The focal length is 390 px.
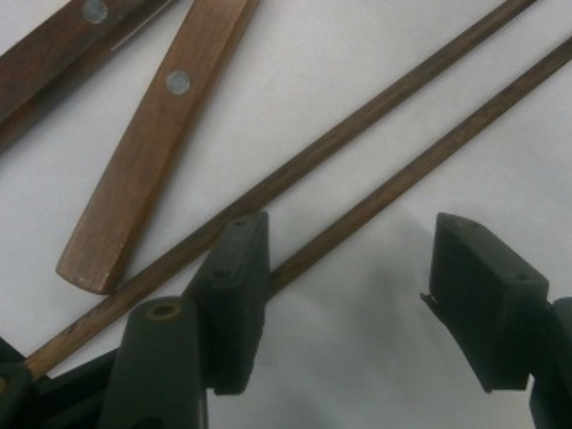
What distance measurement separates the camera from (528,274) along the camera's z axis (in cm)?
6.5

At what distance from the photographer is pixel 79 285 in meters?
0.109

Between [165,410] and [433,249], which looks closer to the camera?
[165,410]

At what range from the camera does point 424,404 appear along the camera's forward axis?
0.119 meters

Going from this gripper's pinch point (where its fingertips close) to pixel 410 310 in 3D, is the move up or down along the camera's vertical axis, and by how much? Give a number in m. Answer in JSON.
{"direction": "down", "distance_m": 0.023}

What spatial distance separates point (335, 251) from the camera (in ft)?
0.380

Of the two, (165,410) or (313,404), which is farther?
(313,404)

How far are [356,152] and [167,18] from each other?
65 millimetres

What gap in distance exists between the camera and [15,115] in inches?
4.11

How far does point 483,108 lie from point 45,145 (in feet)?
0.418

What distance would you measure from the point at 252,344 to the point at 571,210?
104 mm

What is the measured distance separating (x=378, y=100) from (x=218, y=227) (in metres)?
0.059

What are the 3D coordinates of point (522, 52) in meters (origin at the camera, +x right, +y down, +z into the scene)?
(0.070, -0.048, 0.109)

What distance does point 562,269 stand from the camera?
4.49 inches

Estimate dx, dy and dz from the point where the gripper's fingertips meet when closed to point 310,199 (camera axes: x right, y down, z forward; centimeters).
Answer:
(-1.0, -1.1, 0.4)

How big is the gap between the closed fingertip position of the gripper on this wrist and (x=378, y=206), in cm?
1.4

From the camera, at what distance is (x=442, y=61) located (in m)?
0.110

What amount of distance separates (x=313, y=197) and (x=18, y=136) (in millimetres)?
85

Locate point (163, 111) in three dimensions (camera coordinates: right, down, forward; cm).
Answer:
(-3.2, -2.7, 10.4)

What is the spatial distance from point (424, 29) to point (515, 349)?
0.089m

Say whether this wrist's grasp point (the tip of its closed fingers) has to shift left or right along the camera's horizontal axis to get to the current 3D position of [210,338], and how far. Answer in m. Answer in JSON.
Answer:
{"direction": "left", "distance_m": 0.031}

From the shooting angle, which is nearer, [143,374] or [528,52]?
[143,374]

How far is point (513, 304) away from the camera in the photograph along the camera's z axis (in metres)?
0.064

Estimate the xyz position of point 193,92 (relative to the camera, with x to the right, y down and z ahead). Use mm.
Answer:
(-24, -32, 103)

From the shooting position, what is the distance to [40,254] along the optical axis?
0.118 metres
